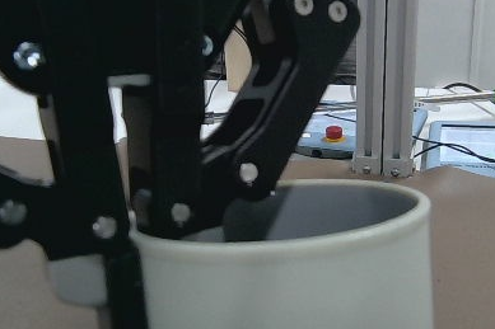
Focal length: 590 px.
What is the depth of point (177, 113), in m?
0.15
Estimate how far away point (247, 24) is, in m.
0.18
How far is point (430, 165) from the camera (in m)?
0.89
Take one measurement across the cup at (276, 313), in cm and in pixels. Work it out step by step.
Actual size ≈ 7.4 cm
Endpoints: (149, 318), (432, 308)
Apparent size = sqrt((432 - 149)^2 + (318 - 308)^2) = 283 px
